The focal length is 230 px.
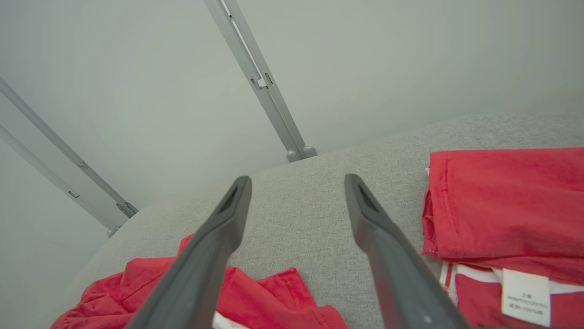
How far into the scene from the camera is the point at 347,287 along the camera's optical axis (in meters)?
0.224

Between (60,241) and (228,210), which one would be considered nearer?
(228,210)

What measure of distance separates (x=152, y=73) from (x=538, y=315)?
94.7 centimetres

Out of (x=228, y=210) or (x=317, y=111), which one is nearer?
(x=228, y=210)

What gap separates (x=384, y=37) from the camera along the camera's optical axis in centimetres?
54.8

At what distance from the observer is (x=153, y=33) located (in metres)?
0.670

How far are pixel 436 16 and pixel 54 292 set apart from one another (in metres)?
1.398

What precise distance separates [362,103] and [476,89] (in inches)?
10.65

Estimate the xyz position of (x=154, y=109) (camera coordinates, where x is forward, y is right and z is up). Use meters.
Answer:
(0.836, -0.495, 0.196)

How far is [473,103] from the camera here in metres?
0.584

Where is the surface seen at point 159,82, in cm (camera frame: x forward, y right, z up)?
(76.4, -43.6, 27.1)

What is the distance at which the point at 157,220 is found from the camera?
538mm

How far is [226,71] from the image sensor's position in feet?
2.275

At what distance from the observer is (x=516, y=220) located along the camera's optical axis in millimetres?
163

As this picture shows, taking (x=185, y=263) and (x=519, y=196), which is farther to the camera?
(x=519, y=196)

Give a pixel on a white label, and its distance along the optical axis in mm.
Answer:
[526,296], 147 mm

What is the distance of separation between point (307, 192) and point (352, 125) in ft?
1.308

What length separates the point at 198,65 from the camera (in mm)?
702
